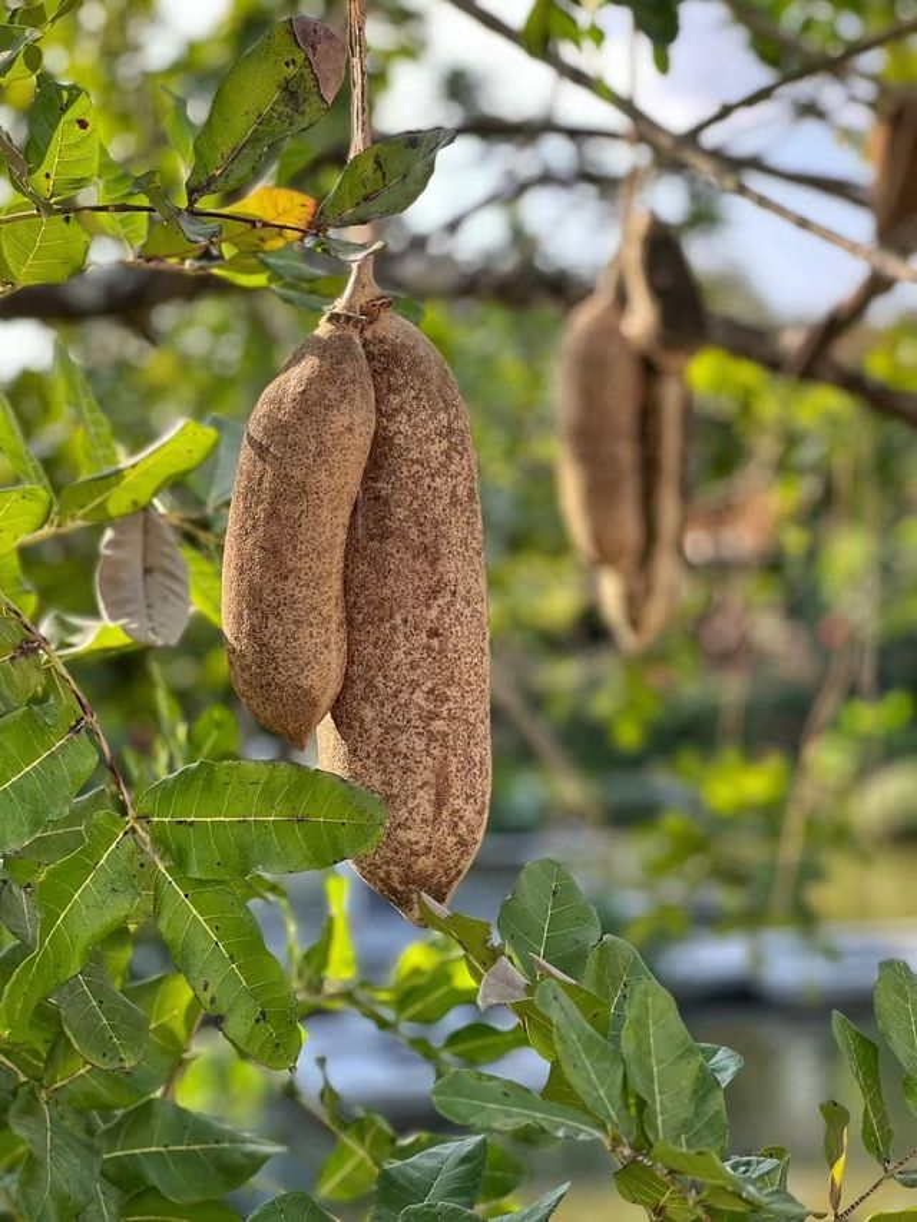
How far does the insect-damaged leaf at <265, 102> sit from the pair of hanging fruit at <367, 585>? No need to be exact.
0.3 meters or so.
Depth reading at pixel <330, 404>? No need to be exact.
Maybe 1.4 meters.
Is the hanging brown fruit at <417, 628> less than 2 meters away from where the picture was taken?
Yep.
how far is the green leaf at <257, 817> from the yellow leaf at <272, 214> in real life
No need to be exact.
Close to 0.4 meters.
